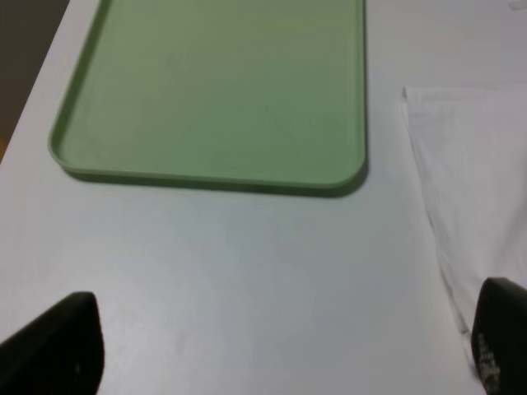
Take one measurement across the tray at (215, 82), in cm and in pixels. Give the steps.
Actual span: about 24.0 cm
Edge pixels: (64, 98), (366, 98)
Span in the image = 366 - 64 = 302 px
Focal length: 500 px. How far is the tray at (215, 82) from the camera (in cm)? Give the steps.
Depth = focal length * actual span / span in the image = 500 * 24.0 / 302 = 39.7 cm
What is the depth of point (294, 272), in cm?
33.2
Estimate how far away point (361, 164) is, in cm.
36.8
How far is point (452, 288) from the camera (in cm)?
32.7
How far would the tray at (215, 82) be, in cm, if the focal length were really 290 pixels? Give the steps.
Depth = focal length * actual span / span in the image = 290 * 24.0 / 302 = 23.0 cm
